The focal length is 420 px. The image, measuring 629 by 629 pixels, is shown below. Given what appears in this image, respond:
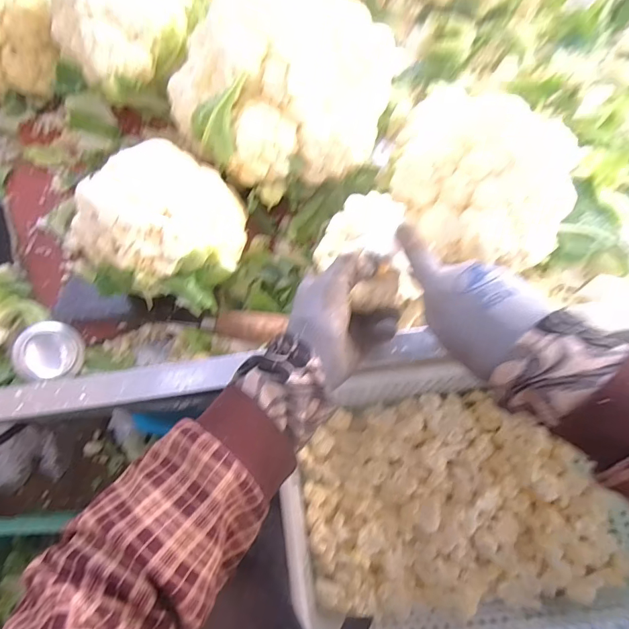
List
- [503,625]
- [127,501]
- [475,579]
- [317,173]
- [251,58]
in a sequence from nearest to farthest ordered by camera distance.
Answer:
[127,501] → [251,58] → [317,173] → [503,625] → [475,579]

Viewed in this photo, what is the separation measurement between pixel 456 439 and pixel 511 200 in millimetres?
416

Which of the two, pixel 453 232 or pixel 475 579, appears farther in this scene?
pixel 475 579

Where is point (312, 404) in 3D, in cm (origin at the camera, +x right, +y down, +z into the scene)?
(-0.2, 6.7, 30.5)

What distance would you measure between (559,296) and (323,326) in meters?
0.30

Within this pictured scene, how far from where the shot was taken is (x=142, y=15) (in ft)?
1.39

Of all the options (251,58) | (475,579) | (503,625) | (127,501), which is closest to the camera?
(127,501)

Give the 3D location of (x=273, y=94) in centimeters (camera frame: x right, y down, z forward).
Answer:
(-3.7, -19.7, 39.2)

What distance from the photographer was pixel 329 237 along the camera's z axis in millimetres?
395

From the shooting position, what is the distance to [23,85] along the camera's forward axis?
520 millimetres

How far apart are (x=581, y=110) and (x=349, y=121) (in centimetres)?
36.9

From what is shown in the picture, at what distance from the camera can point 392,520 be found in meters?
0.64

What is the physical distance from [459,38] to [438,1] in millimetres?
61

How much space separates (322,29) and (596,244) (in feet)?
1.17

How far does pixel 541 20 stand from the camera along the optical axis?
0.64 m

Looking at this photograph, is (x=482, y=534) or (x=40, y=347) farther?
(x=482, y=534)

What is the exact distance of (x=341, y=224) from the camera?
396 mm

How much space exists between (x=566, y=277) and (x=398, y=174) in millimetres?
223

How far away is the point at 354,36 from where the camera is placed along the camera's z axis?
416mm

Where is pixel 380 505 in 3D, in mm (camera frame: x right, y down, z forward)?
(104, 305, 647)

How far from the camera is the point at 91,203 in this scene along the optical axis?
35.0cm

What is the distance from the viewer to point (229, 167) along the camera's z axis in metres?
0.42

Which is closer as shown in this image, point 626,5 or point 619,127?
point 619,127
